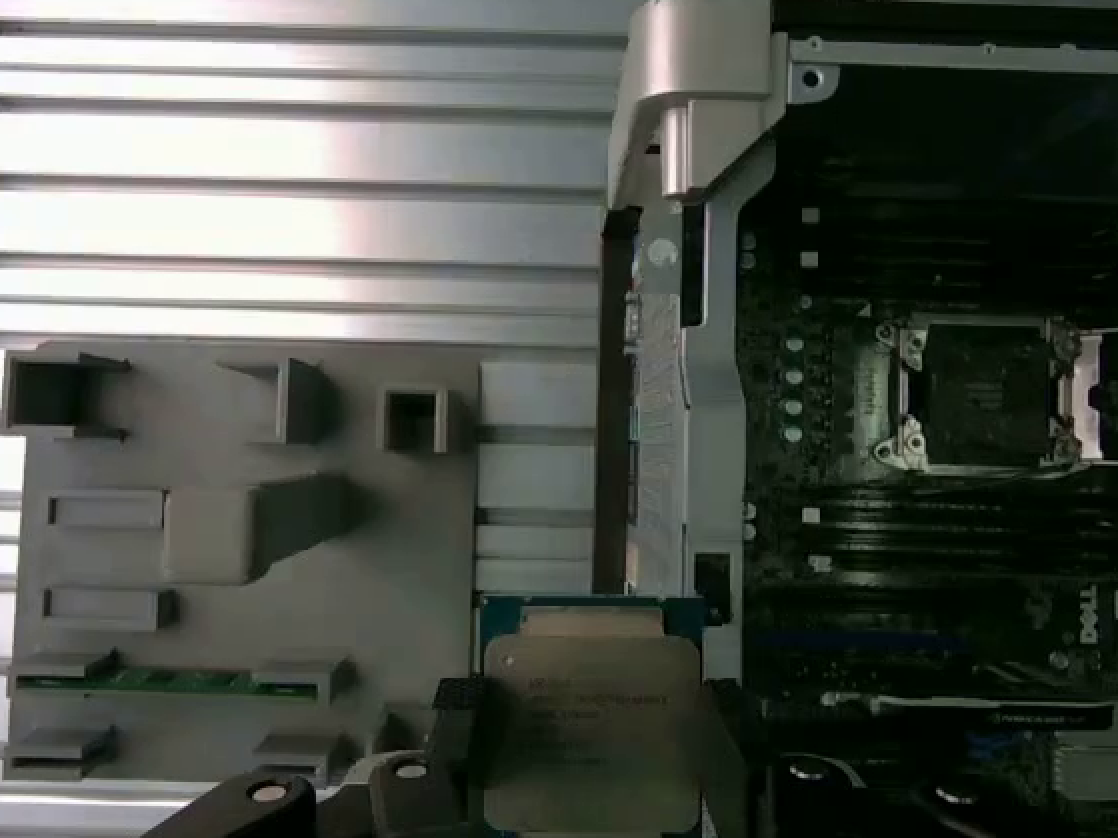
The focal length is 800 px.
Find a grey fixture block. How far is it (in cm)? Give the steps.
Location: (71, 609)
Edges: (45, 607), (175, 612)
Size in pixels = sqrt((175 - 45)^2 + (612 - 607)^2) = 130 px
Real size: about 5.9 cm
Distance = focal length * real size / size in pixels = 800 * 5.9 / 130 = 36.3 cm
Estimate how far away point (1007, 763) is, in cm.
35.9
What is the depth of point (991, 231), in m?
0.37
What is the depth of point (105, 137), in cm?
39.7
